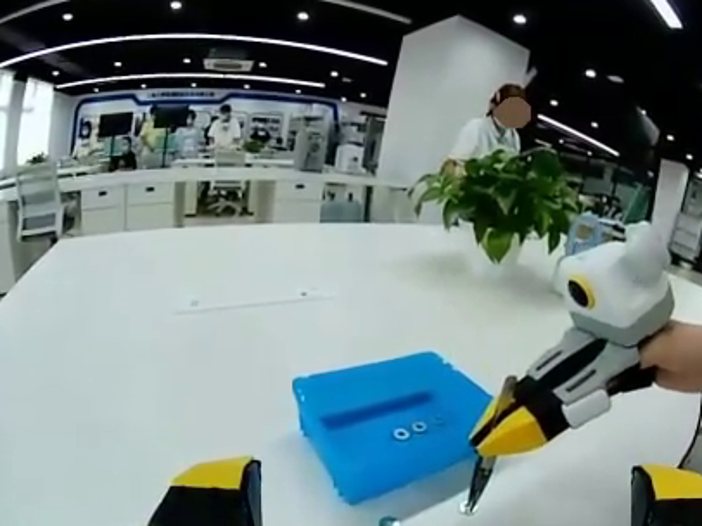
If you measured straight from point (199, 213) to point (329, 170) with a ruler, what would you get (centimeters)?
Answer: 209 centimeters
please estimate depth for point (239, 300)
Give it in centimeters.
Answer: 60 centimeters
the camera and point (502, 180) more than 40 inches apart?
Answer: Nope
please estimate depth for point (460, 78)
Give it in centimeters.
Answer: 280 centimeters
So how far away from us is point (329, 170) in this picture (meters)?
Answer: 3.61 meters
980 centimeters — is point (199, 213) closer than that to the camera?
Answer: Yep
